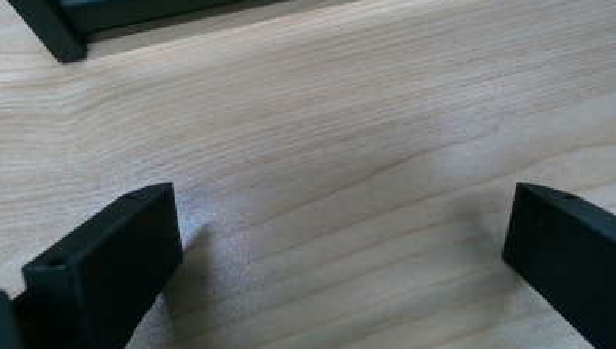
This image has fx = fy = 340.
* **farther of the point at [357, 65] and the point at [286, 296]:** point at [357, 65]
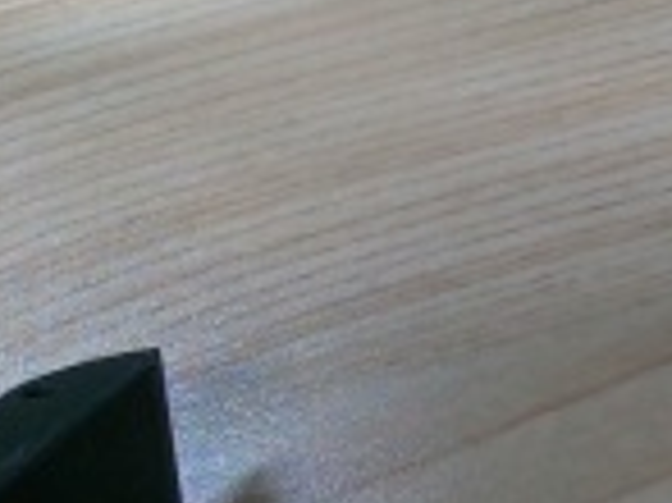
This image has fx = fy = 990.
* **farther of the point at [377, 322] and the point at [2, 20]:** point at [2, 20]
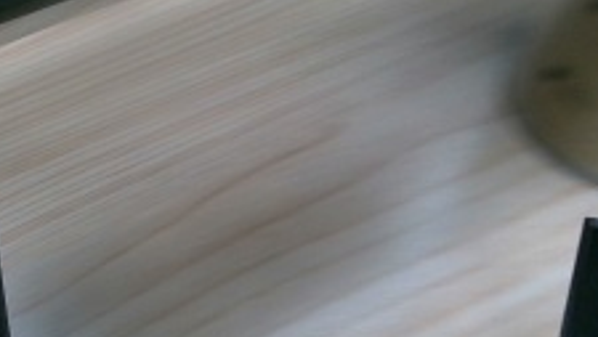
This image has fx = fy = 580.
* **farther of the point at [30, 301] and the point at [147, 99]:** point at [147, 99]
